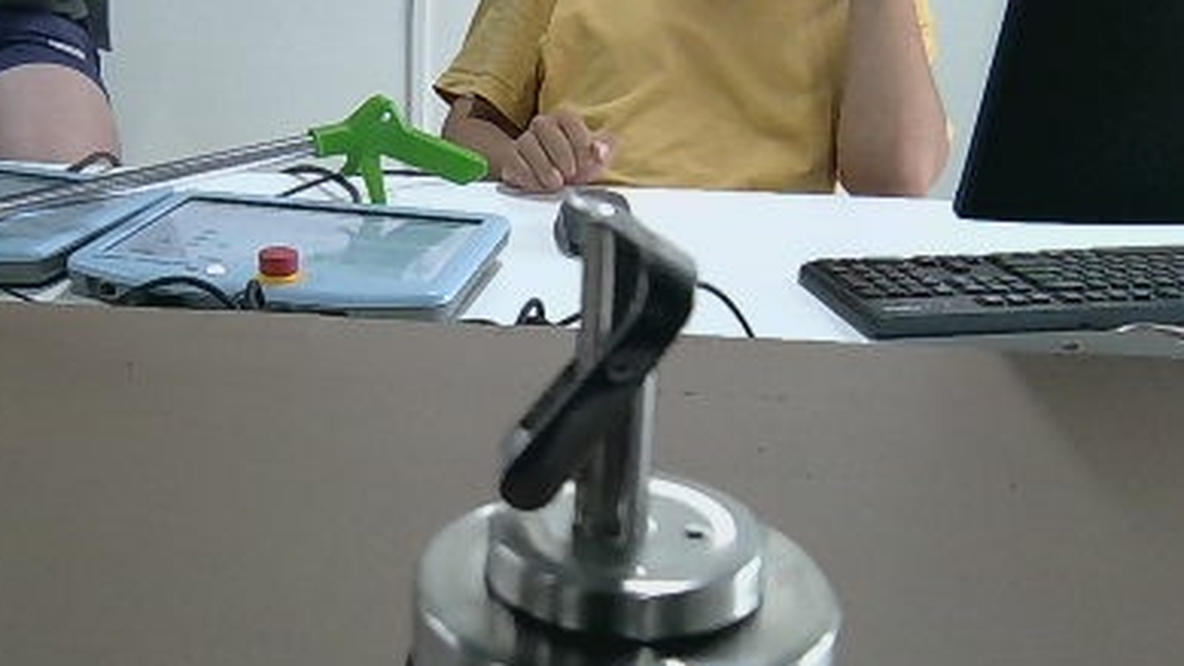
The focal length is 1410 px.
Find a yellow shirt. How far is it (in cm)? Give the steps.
Location: (689, 31)
Edge pixels: (475, 20), (845, 48)
Size in the image = sqrt((845 - 475)**2 + (48 - 20)**2) = 371 px
Actual size ~ 40.9 cm
Depth = focal length * actual size / size in the image = 1410 * 40.9 / 371 = 155.4 cm
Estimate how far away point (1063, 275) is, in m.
1.087
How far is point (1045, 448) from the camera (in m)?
0.602
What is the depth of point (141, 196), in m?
1.189
